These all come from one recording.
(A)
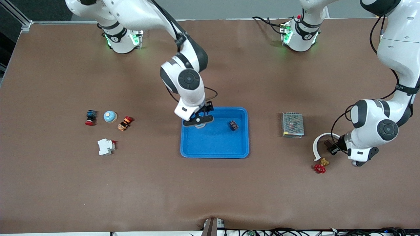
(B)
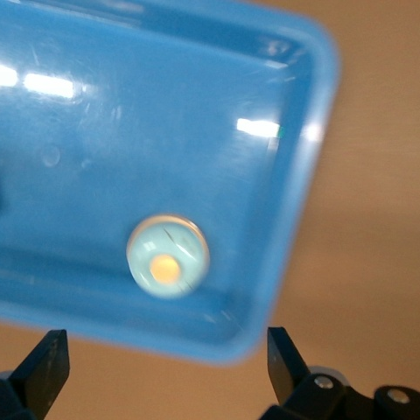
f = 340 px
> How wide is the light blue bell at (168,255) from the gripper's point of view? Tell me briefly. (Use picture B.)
Around 61 millimetres, I'd say.
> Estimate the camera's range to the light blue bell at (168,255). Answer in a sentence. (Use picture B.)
The camera is 241 millimetres from the light blue bell at (168,255).
